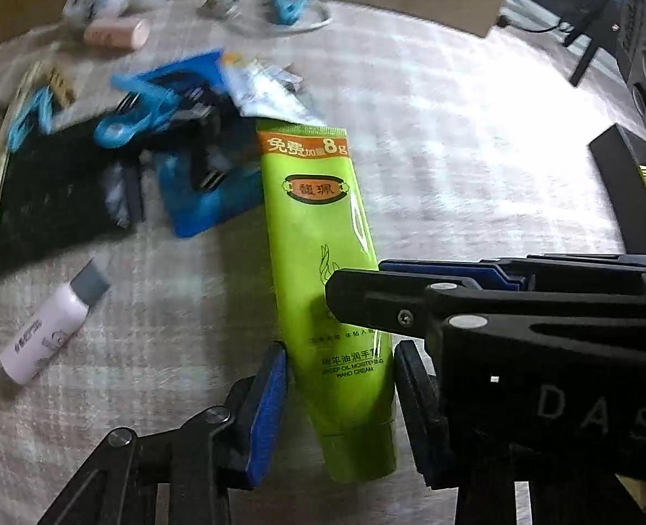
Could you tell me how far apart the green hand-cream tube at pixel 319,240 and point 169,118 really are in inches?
Straight line: 4 inches.
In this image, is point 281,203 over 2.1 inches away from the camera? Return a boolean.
true
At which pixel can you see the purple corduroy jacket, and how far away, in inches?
I can't spot any purple corduroy jacket.
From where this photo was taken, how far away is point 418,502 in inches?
Maybe 6 inches.
